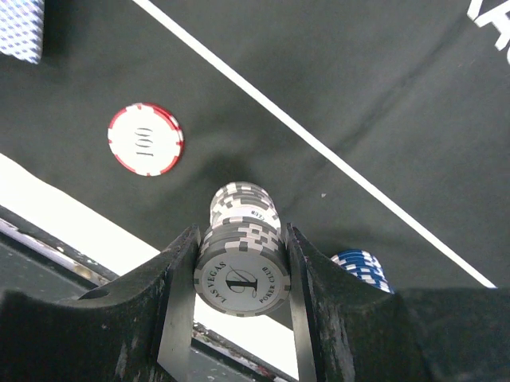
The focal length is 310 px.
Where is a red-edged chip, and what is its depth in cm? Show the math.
Location: (146, 139)
Opposite edges: (119, 111), (173, 165)
Size in the image = √((173 - 119)² + (165 - 111)²) = 76 px
True size ≈ 4.0 cm
Depth = focal length · true size / size in the image = 310 · 4.0 / 76 = 16.3 cm
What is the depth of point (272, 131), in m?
0.18
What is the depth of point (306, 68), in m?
0.16
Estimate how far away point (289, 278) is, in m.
0.12
